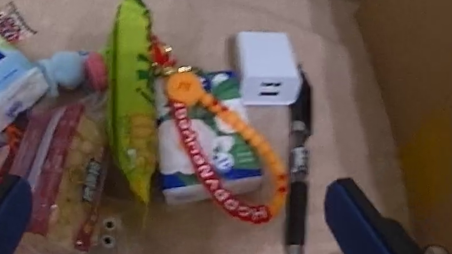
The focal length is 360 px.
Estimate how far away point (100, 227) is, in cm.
18.1
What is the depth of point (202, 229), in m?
0.187
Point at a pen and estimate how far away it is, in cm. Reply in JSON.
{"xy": [295, 219], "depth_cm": 18.5}
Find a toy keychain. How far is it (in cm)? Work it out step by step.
Pixel: (184, 86)
Edges: (184, 149), (234, 111)
Apparent size = √((234 − 184)² + (149 − 111)²) = 63 px
True size ≈ 3.5 cm
Depth = focal length × true size / apparent size = 360 × 3.5 / 63 = 20.0 cm
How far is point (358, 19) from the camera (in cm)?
29.5
